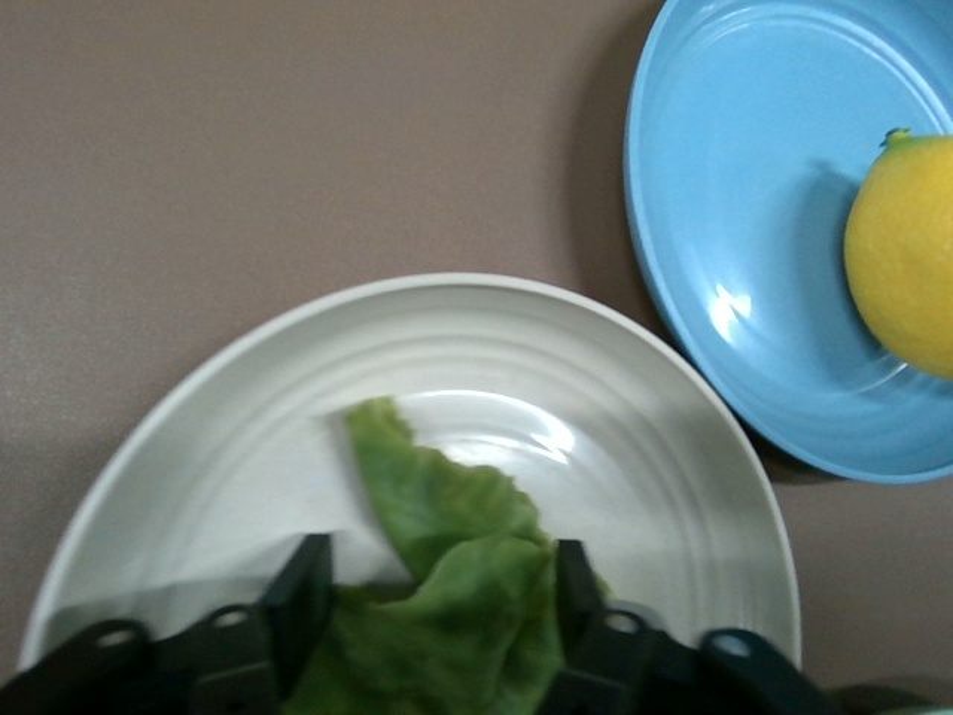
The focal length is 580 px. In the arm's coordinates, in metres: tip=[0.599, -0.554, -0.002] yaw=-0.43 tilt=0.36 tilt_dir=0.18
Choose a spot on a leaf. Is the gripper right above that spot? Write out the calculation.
Leaf: at (447, 514)
Going straight down, the gripper lands at: (445, 582)
Gap right in the image ≈ -0.003 m
Gap up in the image ≈ 0.022 m
Image right, in the arm's axes = (cos(yaw), sin(yaw)) = (cos(-0.43), sin(-0.43)) = (0.909, -0.417)
Image up, in the arm's axes = (-sin(yaw), cos(yaw)) = (0.417, 0.909)
Move = gap right · image right + gap up · image up = -0.003 · (0.909, -0.417) + 0.022 · (0.417, 0.909) = (0.006, 0.021) m
Goal = tip + move = (0.599, -0.554) + (0.006, 0.021) = (0.605, -0.533) m
Length of the move = √(0.006² + 0.021²) = 0.022 m
Lined up (within 0.02 m)? 0.022 ≥ 0.02, so no
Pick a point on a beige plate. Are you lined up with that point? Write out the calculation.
Beige plate: at (627, 389)
Going straight down, the gripper lands at: (445, 582)
Gap right in the image ≈ 0.050 m
Gap up in the image ≈ 0.054 m
Image right, in the arm's axes = (cos(yaw), sin(yaw)) = (cos(-0.43), sin(-0.43)) = (0.909, -0.417)
Image up, in the arm's axes = (-sin(yaw), cos(yaw)) = (0.417, 0.909)
Move = gap right · image right + gap up · image up = 0.050 · (0.909, -0.417) + 0.054 · (0.417, 0.909) = (0.068, 0.028) m
Goal = tip + move = (0.599, -0.554) + (0.068, 0.028) = (0.667, -0.526) m
Length of the move = √(0.068² + 0.028²) = 0.074 m
Lined up (within 0.02 m)? 0.074 ≥ 0.02, so no
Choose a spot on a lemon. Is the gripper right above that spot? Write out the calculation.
Lemon: at (907, 253)
Going straight down, the gripper lands at: (445, 582)
Gap right in the image ≈ 0.142 m
Gap up in the image ≈ 0.096 m
Image right, in the arm's axes = (cos(yaw), sin(yaw)) = (cos(-0.43), sin(-0.43)) = (0.909, -0.417)
Image up, in the arm's axes = (-sin(yaw), cos(yaw)) = (0.417, 0.909)
Move = gap right · image right + gap up · image up = 0.142 · (0.909, -0.417) + 0.096 · (0.417, 0.909) = (0.169, 0.028) m
Goal = tip + move = (0.599, -0.554) + (0.169, 0.028) = (0.768, -0.526) m
Length of the move = √(0.169² + 0.028²) = 0.171 m
Lined up (within 0.02 m)? 0.171 ≥ 0.02, so no
